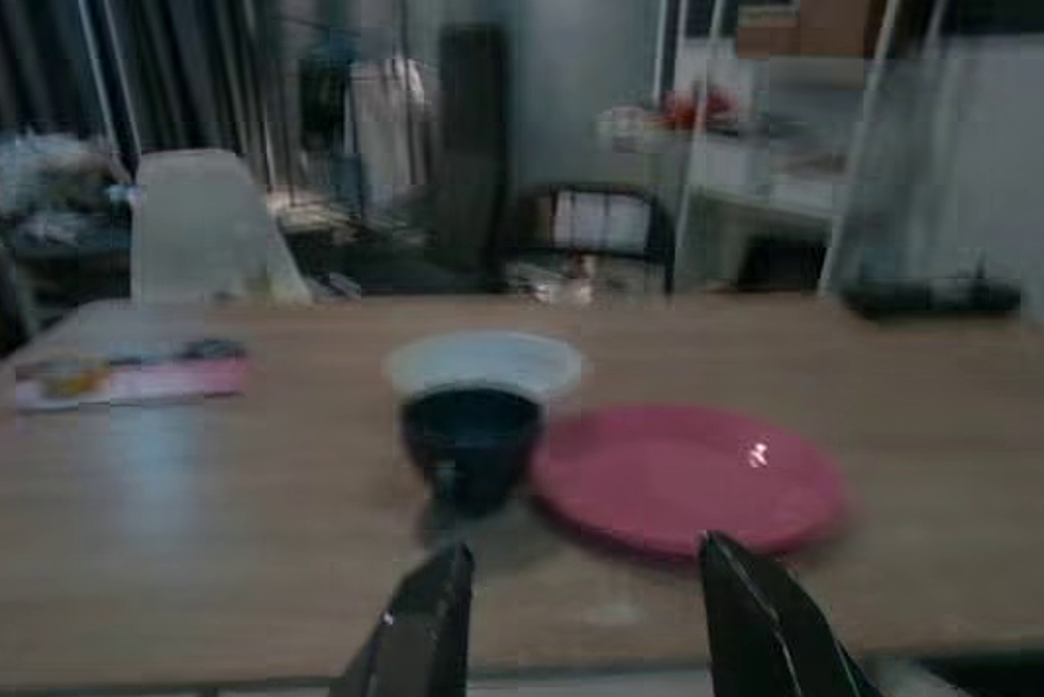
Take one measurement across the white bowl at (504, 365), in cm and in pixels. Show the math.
Physical span ≈ 14.6 cm
Edges: (387, 360), (581, 369)
Span in the image = √((581 − 387)² + (369 − 360)²) = 194 px
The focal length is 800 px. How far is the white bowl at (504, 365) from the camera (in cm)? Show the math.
Distance from the camera = focal length × physical span ÷ span in the image = 800 × 14.6 ÷ 194 = 60.2 cm
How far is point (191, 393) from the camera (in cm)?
66.6
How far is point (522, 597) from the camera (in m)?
0.425
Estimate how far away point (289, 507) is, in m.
0.507
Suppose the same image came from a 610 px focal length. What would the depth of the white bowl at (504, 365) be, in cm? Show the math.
Distance from the camera = focal length × physical span ÷ span in the image = 610 × 14.6 ÷ 194 = 45.9 cm
